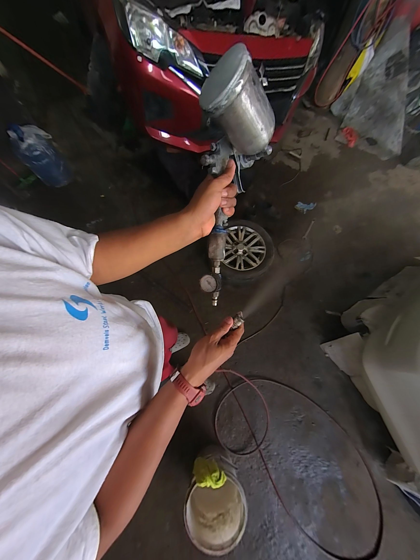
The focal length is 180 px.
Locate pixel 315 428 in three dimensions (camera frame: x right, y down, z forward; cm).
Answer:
(72.4, 101.3, 124.9)

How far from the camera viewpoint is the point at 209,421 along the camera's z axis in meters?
1.25

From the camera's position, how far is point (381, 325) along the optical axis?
1.10 metres

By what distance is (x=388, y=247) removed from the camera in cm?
173.6

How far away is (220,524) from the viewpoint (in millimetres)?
932

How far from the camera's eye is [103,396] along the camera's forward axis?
0.25 metres

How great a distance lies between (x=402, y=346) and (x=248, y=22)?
6.672ft

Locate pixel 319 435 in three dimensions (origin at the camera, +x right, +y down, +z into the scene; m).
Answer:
(0.736, 1.050, 1.233)

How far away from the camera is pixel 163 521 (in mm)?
1052

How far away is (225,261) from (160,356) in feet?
3.49

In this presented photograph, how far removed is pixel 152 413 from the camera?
0.33 meters

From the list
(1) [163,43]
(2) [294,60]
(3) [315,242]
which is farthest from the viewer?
(3) [315,242]

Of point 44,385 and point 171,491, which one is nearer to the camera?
point 44,385

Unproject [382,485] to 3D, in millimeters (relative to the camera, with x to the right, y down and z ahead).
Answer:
(1062, 1261, 1124)

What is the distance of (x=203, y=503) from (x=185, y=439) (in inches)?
11.69

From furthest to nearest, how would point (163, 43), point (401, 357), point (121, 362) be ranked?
point (163, 43)
point (401, 357)
point (121, 362)

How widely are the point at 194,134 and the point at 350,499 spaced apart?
8.706ft

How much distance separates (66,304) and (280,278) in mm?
1578

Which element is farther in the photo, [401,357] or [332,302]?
[332,302]

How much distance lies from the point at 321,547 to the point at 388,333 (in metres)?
1.31

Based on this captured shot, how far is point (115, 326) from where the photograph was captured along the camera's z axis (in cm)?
30.2

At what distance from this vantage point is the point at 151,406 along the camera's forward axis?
0.34 metres

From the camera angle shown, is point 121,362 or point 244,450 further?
point 244,450
